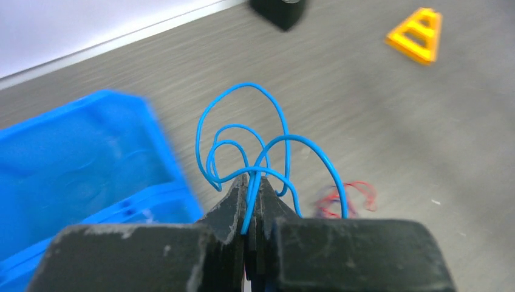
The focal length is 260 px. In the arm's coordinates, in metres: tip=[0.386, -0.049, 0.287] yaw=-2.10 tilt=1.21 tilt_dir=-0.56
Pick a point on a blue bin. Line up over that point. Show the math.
Blue bin: at (90, 170)
Going straight down, the gripper lands at: (239, 217)
Gap right in the picture ≈ -0.233 m
Gap up in the picture ≈ 0.067 m
Picture right, in the arm's axes = (cos(yaw), sin(yaw)) = (cos(-2.10), sin(-2.10)) = (-0.505, -0.863)
Picture up, in the arm's axes = (-sin(yaw), cos(yaw)) = (0.863, -0.505)
Move = gap right * picture right + gap up * picture up = -0.233 * (-0.505, -0.863) + 0.067 * (0.863, -0.505) = (0.175, 0.167) m
Goal = tip + move = (0.386, -0.049) + (0.175, 0.167) = (0.561, 0.118) m
Distance to move = sqrt(0.175^2 + 0.167^2) = 0.242 m
Already lined up (within 0.02 m)? 0.242 >= 0.02, so no
